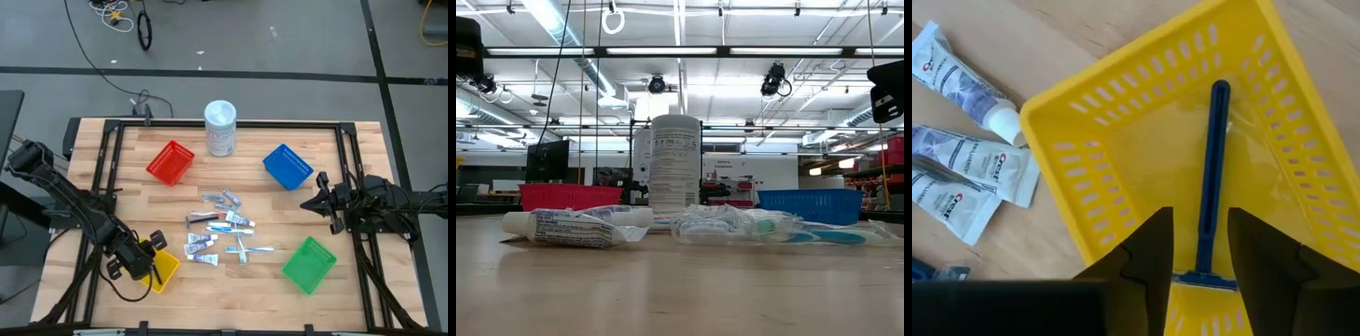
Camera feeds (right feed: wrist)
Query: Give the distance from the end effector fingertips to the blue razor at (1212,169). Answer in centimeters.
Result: 6.3 centimeters
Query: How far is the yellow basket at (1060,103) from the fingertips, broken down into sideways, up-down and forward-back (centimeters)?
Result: Left: 6.1 centimeters, up: 3.8 centimeters, forward: 3.9 centimeters
